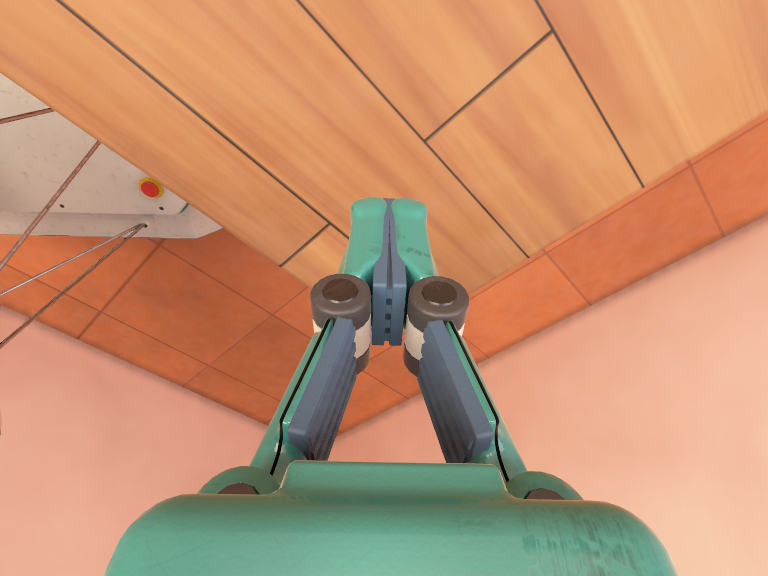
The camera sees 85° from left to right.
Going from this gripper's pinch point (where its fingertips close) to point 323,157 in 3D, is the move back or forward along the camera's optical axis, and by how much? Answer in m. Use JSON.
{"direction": "forward", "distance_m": 0.138}

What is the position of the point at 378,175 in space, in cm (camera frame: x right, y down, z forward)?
(-0.4, -7.6, 28.3)

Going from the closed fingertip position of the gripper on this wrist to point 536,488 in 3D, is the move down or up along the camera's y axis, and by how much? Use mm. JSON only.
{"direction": "down", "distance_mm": 44}

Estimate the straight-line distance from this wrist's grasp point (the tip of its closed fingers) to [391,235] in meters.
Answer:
0.015

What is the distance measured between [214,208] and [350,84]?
0.431 feet

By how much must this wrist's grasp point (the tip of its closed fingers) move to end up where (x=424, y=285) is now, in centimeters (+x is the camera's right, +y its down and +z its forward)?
(0.9, 1.1, -3.2)

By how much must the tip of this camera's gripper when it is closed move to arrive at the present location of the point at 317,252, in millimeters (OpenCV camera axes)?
(-53, -16, 190)

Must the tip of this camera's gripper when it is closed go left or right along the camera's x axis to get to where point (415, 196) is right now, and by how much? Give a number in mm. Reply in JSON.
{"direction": "right", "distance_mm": 21}

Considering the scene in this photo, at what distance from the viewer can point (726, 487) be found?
90.3 centimetres

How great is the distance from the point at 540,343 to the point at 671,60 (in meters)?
1.303

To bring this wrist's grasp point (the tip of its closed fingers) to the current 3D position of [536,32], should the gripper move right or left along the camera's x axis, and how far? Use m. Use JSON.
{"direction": "right", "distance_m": 0.082}

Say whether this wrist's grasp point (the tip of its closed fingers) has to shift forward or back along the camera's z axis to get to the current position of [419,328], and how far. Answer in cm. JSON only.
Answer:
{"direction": "back", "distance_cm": 3.4}

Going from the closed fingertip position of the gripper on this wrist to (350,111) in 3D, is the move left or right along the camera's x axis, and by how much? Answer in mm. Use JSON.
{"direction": "left", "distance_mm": 22}

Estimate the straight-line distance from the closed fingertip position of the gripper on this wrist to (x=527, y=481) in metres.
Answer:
0.083

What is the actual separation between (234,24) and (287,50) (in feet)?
0.096

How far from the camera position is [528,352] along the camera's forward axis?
4.776 ft

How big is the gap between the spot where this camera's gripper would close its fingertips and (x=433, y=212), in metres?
0.176

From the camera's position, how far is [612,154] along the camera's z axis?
0.898 feet

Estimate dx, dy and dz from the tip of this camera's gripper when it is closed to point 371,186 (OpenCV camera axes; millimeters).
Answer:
(-10, -58, 152)

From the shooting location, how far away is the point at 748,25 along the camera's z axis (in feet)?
0.739
